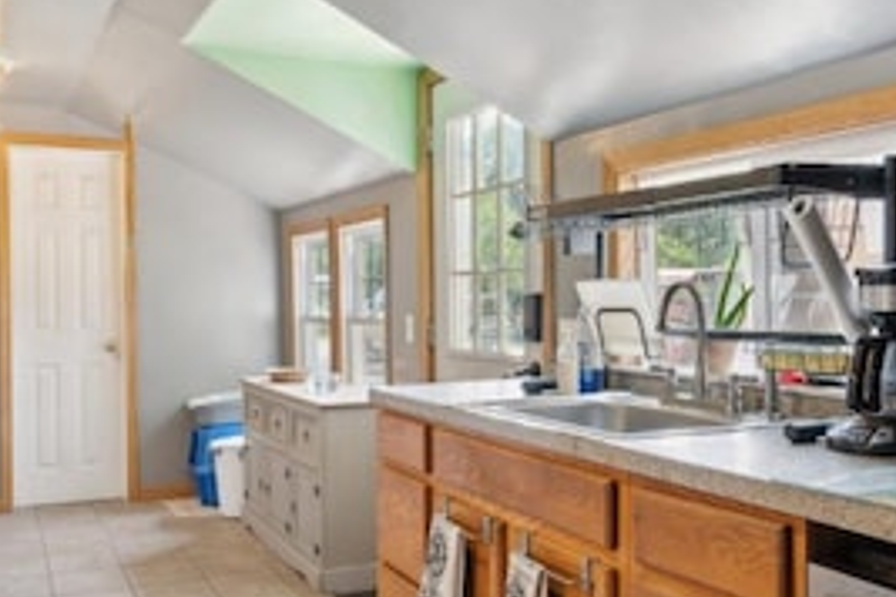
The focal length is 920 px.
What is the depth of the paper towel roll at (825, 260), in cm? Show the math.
Edges: (794, 199), (863, 335)
Physical size ≈ 31.1 cm
Size in the image = √((863 − 794)² + (335 − 199)²) = 153 px
Distance = focal length × physical size ÷ size in the image = 920 × 31.1 ÷ 153 = 187.0 cm
